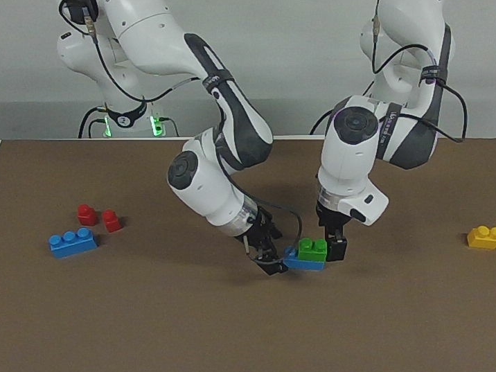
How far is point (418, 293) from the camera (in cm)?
96.3
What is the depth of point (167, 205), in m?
1.10
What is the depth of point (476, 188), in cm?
114.4
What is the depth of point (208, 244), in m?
1.03
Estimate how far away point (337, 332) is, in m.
0.91
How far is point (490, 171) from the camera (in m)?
1.18
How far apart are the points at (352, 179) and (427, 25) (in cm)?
29.2
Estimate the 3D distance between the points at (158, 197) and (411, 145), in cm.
66.7
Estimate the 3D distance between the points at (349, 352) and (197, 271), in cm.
38.1
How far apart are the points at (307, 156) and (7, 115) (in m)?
1.49
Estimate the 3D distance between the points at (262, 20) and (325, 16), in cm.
24.0
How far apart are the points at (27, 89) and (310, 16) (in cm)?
122.2
